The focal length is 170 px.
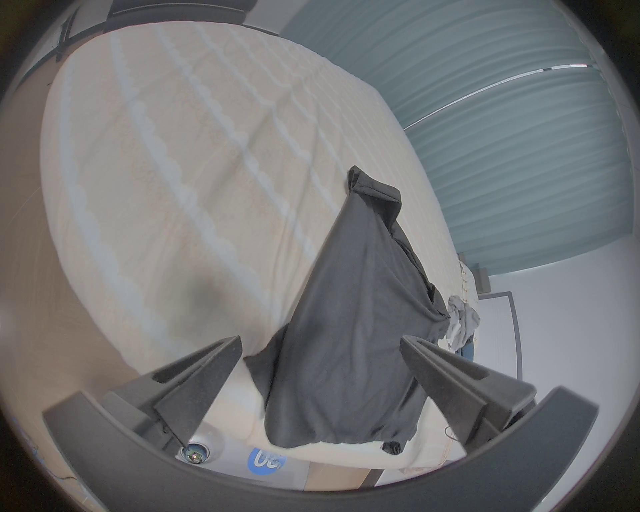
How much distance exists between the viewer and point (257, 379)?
0.11 metres

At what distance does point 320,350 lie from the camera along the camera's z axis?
0.15 metres

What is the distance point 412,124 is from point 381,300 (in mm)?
1530

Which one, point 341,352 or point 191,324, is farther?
point 341,352

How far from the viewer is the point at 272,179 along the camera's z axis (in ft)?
0.55

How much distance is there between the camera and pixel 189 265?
105mm

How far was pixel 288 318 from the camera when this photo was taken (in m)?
0.15

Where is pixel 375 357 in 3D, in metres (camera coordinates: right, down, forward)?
(0.078, 0.142, 0.212)

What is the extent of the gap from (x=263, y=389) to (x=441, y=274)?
27.98 inches

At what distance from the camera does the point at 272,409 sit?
0.11 metres

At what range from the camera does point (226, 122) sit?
0.14 meters

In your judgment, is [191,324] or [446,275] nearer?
[191,324]

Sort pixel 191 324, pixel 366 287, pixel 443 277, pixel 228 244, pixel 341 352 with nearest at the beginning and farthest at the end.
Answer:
pixel 191 324 → pixel 228 244 → pixel 341 352 → pixel 366 287 → pixel 443 277

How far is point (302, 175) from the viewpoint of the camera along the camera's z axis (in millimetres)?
194

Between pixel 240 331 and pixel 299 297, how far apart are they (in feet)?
0.20

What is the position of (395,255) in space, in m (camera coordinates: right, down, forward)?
(0.147, 0.001, 0.314)

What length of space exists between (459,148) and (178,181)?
5.544 feet

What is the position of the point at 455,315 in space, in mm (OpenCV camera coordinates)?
(558, 244, 570)

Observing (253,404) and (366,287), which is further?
(366,287)

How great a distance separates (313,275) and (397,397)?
278 mm

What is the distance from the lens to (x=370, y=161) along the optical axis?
1.122 ft

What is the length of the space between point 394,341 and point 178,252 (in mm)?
309

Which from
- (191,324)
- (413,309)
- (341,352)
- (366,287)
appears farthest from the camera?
(413,309)
